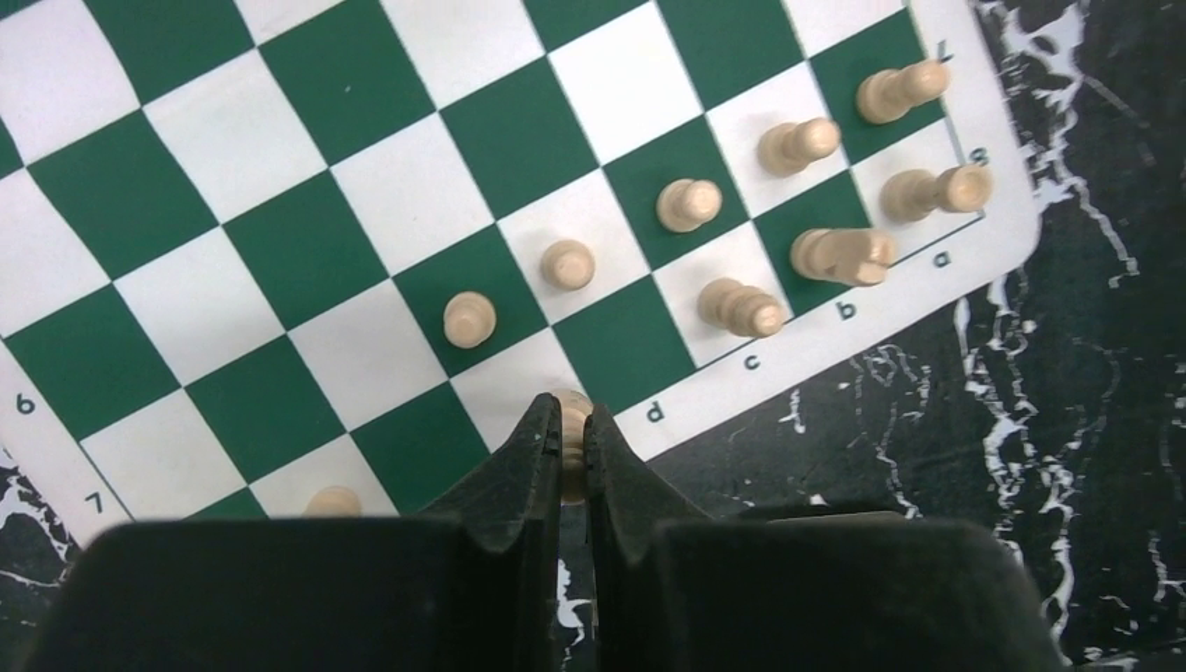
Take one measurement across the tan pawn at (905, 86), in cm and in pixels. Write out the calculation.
Actual span ≈ 2.7 cm
Edge pixels: (859, 110), (946, 66)
Span in pixels = √((946 - 859)² + (110 - 66)²) = 97 px
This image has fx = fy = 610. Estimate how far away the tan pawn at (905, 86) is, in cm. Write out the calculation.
Depth = focal length · actual span / span in pixels = 610 · 2.7 / 97 = 17.0 cm
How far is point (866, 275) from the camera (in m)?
0.167
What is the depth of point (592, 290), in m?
0.195
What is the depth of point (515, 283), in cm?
19.3
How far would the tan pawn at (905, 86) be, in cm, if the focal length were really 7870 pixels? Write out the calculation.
Depth = focal length · actual span / span in pixels = 7870 · 2.7 / 97 = 219.1 cm
